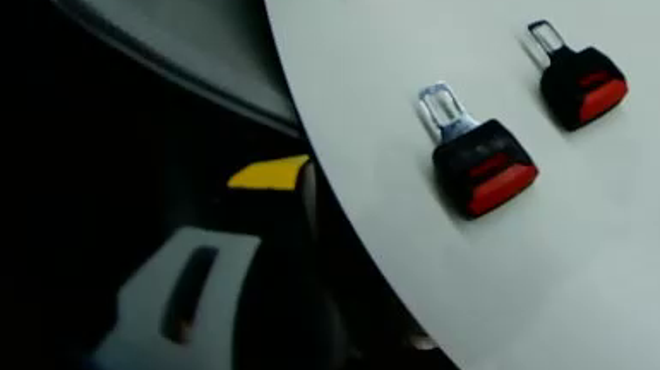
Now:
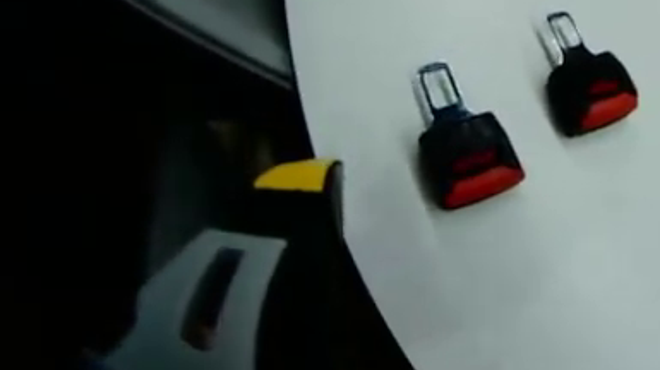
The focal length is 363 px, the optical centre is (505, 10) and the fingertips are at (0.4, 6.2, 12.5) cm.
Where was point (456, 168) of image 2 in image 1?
[473, 175]
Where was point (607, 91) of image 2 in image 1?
[597, 81]
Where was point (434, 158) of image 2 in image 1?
[449, 171]
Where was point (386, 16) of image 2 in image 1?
[378, 51]
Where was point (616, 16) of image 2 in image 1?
[591, 16]
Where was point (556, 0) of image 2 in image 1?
[532, 10]
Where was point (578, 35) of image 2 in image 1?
[559, 38]
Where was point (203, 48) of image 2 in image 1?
[211, 101]
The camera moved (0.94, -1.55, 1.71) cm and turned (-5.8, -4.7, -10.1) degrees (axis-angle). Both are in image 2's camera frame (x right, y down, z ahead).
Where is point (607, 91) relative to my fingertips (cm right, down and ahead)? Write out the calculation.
Match in image 1: (597, 81)
Lens distortion: small
With the camera's turn undone = (597, 81) rotated by (5.8, 4.7, 10.1) degrees = (617, 62)
Parallax in y = 62 - 91 = -29 px
Pixels from centre = 62 - 10 = 52 px
Depth = (focal length * move down - pixels from centre * move ahead) / parallax = (363 * (-1.55) - 52 * 1.71) / (-29) = (-562.65 - 88.92) / (-29) = -651.57 / (-29) = 22.5 cm
Right of the camera ≈ 6.6 cm
Down from the camera ≈ 5.3 cm
Offset = (right, down, depth) - fingertips = (6.6, 5.3, 22.5) - (0.4, 6.2, 12.5) = (6.2, -0.9, 10.0) cm
Between the fingers? no
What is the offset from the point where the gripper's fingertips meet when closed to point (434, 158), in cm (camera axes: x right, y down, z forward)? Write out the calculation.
Match in image 1: (449, 171)
Lens distortion: significant, but it mostly cancels in the depth
With the camera's turn undone = (449, 171) rotated by (5.8, 4.7, 10.1) degrees = (458, 118)
Parallax in y = 118 - 158 = -40 px
Pixels from centre = 118 - 10 = 108 px
Depth = (focal length * move down - pixels from centre * move ahead) / parallax = (363 * (-1.55) - 108 * 1.71) / (-40) = (-562.65 - 184.68) / (-40) = -747.33 / (-40) = 18.7 cm
Right of the camera ≈ -3.9 cm
Down from the camera ≈ 8.2 cm
Offset = (right, down, depth) - fingertips = (-3.9, 8.2, 18.7) - (0.4, 6.2, 12.5) = (-4.3, 2.0, 6.2) cm
Between the fingers? no
